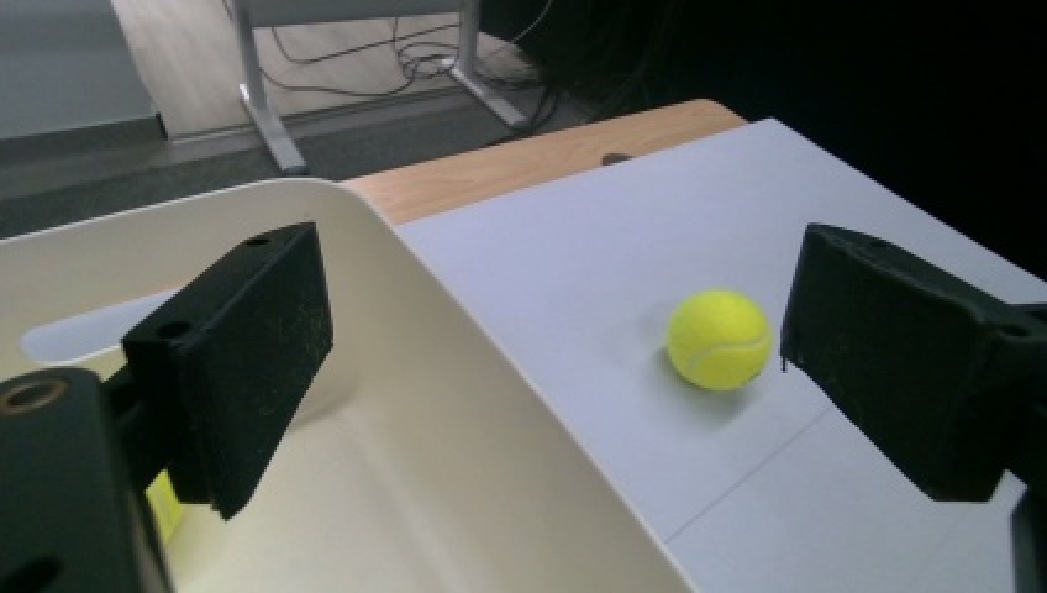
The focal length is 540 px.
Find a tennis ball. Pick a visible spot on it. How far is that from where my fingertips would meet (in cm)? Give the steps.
Where the fingertips would meet: at (546, 273), depth ≈ 10.8 cm
Tennis ball: at (717, 337), depth ≈ 33.0 cm
Ahead = object depth - fingertip depth = 33.0 - 10.8 = 22.2 cm
Right of the fingertips ≈ 11.5 cm
Down from the fingertips ≈ 3.0 cm
Straight-line distance = √(ahead² + right² + down²) = √(22.2² + 11.5² + 3.0²) = 25.2 cm
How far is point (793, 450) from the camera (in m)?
0.347
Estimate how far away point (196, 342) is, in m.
0.062
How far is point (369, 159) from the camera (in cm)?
168.4
